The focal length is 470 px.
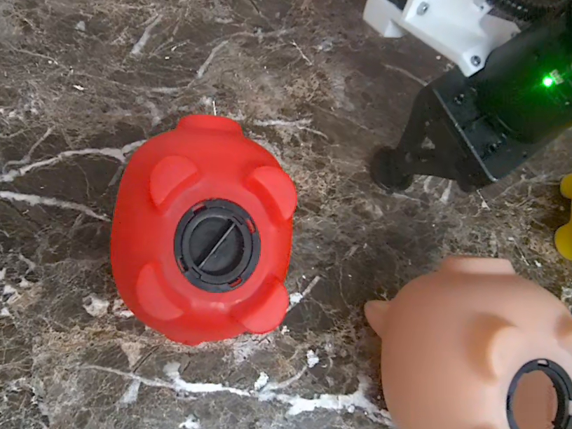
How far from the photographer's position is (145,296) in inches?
8.41

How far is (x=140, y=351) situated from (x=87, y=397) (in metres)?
0.04

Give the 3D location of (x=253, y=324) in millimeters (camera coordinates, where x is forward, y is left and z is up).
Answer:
(230, 17, -50)

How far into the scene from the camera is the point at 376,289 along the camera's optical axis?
36.9cm

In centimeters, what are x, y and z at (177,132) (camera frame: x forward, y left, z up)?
(24.6, 5.9, 4.1)

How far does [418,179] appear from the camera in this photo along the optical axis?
0.41 meters

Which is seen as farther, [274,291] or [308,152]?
[308,152]

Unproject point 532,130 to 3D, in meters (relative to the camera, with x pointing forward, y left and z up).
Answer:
(0.294, -0.130, 0.043)

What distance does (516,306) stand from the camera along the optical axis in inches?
10.99

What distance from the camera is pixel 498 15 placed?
321 millimetres

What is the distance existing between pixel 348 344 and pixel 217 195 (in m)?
0.17

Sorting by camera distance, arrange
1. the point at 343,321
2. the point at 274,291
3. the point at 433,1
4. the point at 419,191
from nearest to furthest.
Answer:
the point at 274,291 < the point at 433,1 < the point at 343,321 < the point at 419,191

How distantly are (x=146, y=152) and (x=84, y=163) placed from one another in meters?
0.10

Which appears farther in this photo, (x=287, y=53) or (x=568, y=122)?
(x=287, y=53)

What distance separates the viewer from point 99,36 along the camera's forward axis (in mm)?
340

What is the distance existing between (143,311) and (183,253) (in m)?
0.03

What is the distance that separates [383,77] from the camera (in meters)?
0.43

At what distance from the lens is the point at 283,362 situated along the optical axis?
1.076 ft

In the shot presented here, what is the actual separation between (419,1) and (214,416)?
0.896ft

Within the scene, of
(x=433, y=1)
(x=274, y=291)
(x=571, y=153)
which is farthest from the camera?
(x=571, y=153)

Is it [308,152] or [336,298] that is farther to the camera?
[308,152]

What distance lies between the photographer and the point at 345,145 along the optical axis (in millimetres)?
394

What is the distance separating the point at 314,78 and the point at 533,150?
164mm
